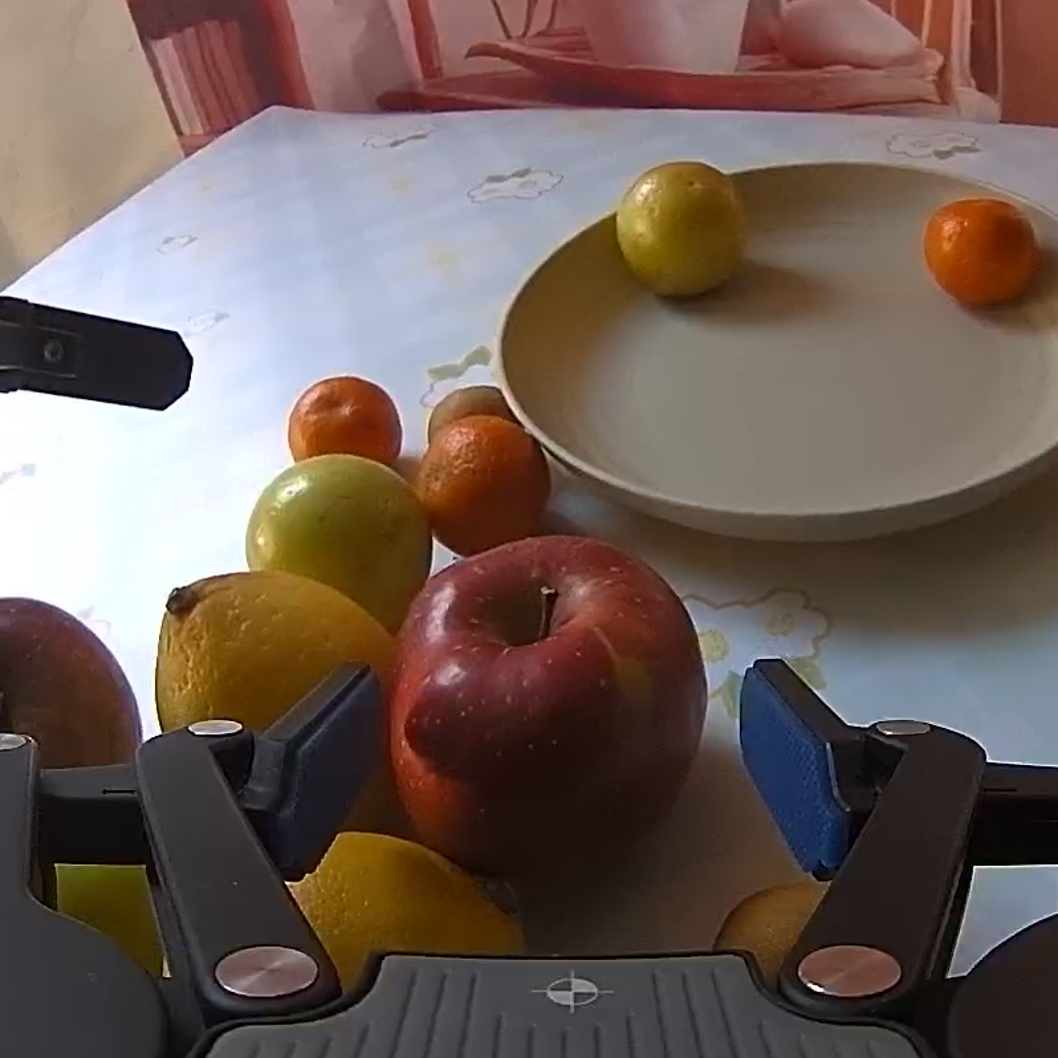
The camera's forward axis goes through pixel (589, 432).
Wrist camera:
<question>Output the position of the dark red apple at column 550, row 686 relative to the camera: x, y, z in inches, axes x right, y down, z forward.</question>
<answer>(-0.1, 1.3, 5.4)</answer>
